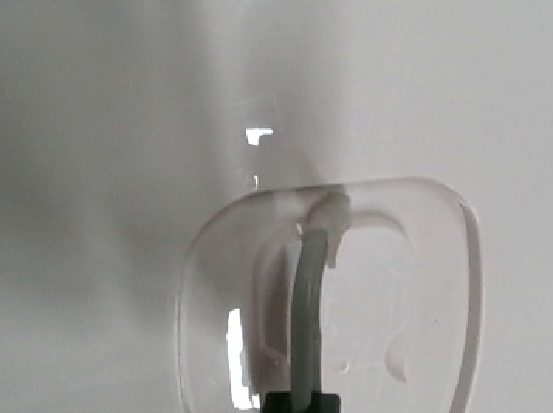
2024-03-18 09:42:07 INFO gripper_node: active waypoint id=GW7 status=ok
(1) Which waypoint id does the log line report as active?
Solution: The active waypoint id is GW7.
(2) Can you tell me which is farther away, the spot at [309, 300] or the point at [398, 249]?
Solution: point at [398, 249]
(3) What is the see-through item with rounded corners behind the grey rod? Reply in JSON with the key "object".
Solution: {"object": "clear plastic plate"}
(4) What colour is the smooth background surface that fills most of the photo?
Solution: white or light grey
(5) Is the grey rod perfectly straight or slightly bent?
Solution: slightly bent
(6) If I drew a straight line from the point at [454, 221] to the spot at [309, 300], how long would it be in cm? Roughly is fine.
Solution: 7
